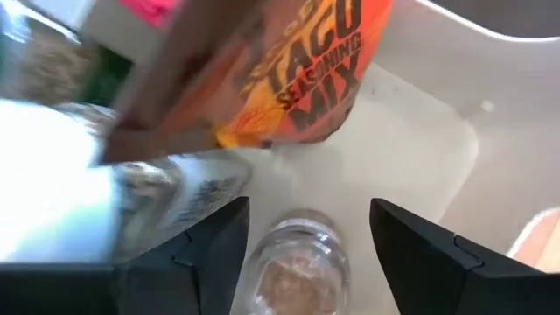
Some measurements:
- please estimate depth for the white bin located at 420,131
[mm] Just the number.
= 149
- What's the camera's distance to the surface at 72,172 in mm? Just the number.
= 60
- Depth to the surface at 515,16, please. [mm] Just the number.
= 146
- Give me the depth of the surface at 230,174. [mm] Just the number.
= 124
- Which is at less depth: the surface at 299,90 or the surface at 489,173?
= surface at 299,90
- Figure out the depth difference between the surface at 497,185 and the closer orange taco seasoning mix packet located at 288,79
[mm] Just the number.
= 63
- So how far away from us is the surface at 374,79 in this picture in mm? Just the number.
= 153
